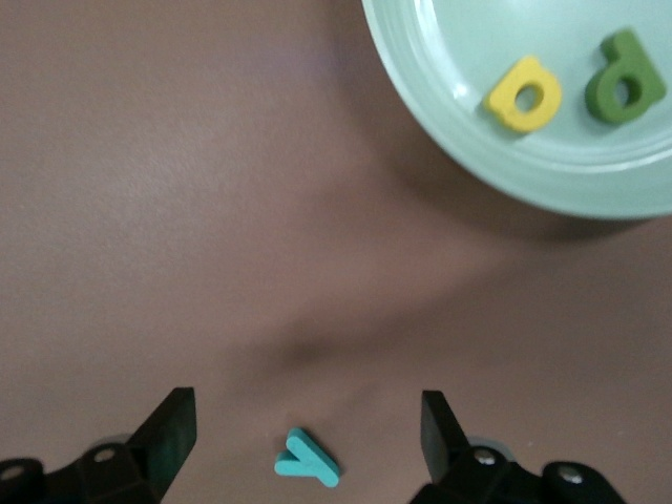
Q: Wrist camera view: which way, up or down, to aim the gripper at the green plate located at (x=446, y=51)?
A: Going by the hand-eye camera, the hand must shift toward the green plate located at (x=446, y=51) up.
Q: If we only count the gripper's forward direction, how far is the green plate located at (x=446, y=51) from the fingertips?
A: Counting only the direction the gripper points, the green plate located at (x=446, y=51) is ahead of the jaw tips by 13 mm.
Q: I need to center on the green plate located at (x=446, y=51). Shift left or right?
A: Measured against the claw, the green plate located at (x=446, y=51) lies right.
